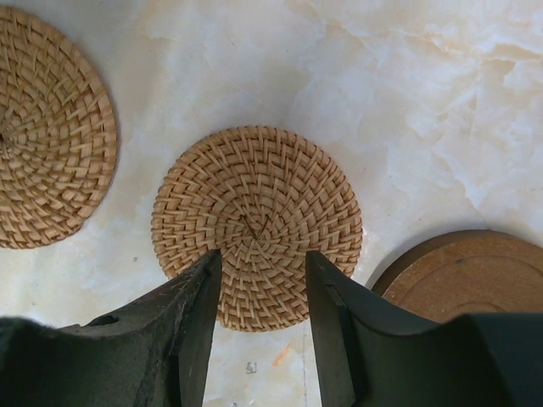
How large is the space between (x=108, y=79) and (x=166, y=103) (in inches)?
1.08

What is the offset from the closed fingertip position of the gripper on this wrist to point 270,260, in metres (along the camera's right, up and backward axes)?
(0.003, -0.006, -0.008)

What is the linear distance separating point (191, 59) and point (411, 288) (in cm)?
14.5

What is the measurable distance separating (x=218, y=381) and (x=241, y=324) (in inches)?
1.56

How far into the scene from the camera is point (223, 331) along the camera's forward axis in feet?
0.56

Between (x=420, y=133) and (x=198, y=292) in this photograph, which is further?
(x=420, y=133)

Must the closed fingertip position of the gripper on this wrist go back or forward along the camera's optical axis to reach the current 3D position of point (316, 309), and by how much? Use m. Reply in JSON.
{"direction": "back", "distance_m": 0.034}

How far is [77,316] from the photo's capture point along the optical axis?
16.8 centimetres

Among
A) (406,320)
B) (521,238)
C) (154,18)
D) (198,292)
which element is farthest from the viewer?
(521,238)

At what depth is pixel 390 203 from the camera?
15.7 centimetres

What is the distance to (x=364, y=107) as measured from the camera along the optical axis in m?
0.15

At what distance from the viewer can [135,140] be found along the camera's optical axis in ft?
0.49

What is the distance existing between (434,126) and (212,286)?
0.394ft

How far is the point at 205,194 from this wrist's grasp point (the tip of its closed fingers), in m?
0.04

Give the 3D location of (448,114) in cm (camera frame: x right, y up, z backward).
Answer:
(8.0, 4.1, -15.0)

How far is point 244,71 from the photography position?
145mm

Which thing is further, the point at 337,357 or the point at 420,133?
the point at 420,133

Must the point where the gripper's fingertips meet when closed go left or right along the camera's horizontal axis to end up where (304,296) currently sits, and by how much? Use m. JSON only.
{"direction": "right", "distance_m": 0.020}

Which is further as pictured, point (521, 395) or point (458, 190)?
point (458, 190)

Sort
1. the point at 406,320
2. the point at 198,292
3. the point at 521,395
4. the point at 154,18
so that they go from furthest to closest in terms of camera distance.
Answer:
the point at 154,18 → the point at 198,292 → the point at 406,320 → the point at 521,395

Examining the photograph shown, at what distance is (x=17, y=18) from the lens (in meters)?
0.14

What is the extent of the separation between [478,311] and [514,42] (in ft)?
0.41

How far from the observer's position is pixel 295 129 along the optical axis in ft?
0.49

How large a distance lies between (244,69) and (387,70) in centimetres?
6.3

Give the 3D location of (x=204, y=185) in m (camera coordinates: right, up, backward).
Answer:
(-0.030, 0.009, -0.149)

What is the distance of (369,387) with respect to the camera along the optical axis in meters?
0.06

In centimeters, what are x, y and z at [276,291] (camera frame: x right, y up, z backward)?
(0.2, -4.1, -16.0)
